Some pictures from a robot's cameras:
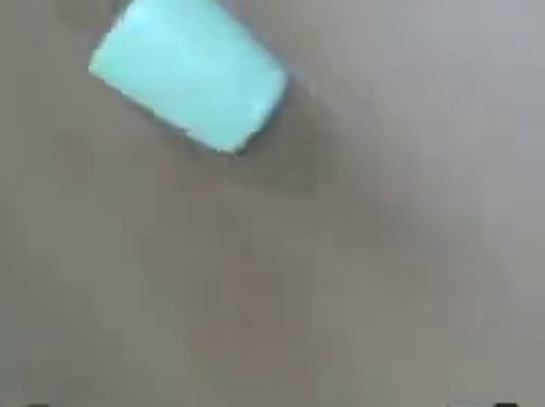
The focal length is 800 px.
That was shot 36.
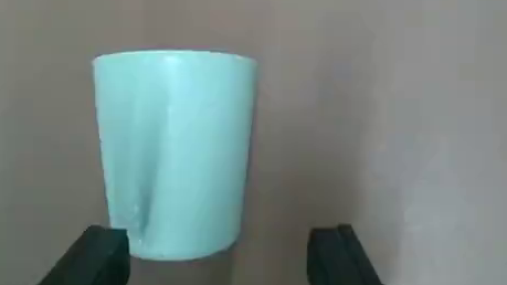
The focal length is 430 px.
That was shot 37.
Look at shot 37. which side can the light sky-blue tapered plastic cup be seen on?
Left

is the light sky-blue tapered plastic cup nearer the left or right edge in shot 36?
Left

